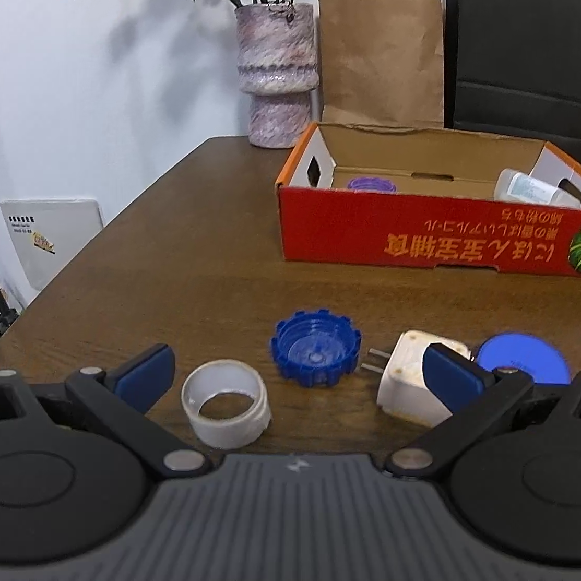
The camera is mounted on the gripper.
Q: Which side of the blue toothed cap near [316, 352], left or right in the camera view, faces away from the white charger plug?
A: Left
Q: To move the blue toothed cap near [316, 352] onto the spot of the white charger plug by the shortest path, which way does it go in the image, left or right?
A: Right
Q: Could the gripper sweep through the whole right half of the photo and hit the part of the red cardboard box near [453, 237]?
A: Yes
